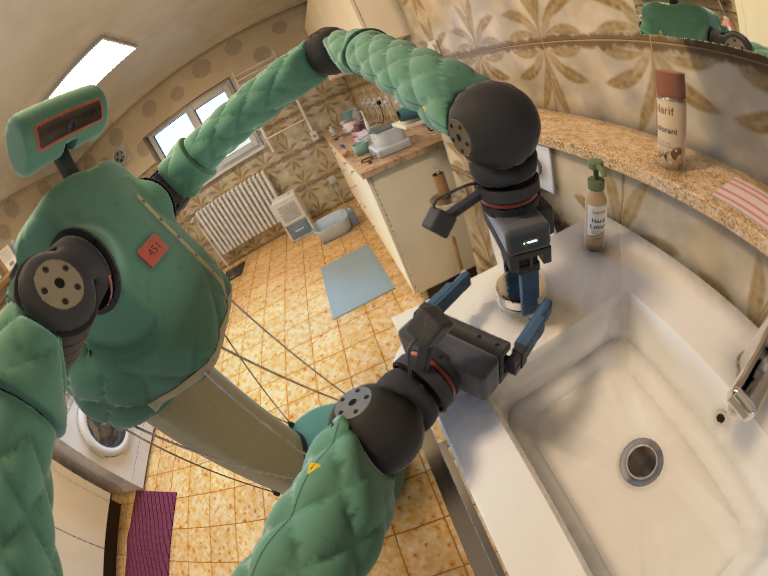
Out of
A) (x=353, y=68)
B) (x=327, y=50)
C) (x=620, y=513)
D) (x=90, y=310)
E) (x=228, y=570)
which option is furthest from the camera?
(x=228, y=570)

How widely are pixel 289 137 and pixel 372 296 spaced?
211.5 centimetres

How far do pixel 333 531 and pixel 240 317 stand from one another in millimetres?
2581

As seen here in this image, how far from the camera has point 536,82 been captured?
594 mm

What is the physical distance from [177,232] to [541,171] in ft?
2.578

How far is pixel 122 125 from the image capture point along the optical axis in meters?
2.112

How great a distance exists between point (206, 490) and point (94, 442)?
85.4 centimetres

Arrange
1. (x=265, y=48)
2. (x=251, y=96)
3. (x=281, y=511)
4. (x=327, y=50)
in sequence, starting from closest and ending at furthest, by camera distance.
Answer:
1. (x=281, y=511)
2. (x=327, y=50)
3. (x=251, y=96)
4. (x=265, y=48)

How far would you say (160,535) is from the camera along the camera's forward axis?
0.998 meters

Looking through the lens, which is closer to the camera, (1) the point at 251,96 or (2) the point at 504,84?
(2) the point at 504,84

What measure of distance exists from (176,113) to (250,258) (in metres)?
1.954

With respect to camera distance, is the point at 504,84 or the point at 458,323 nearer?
the point at 504,84

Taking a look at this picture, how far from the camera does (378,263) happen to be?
7.278 feet

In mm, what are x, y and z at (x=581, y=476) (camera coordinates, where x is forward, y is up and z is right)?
(260, -227, 238)

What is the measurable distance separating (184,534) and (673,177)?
227.8 centimetres

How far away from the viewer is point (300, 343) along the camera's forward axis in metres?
1.886

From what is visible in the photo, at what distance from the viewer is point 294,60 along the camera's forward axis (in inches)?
18.75

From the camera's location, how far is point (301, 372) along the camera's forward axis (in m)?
1.690

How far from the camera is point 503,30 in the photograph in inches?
22.12

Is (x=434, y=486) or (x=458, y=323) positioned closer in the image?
(x=458, y=323)

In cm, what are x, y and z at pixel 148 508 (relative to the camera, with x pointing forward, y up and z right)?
(116.8, -144.6, -154.5)

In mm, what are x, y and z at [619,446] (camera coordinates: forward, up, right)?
(262, -199, 296)

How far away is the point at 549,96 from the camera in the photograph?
1.915 feet
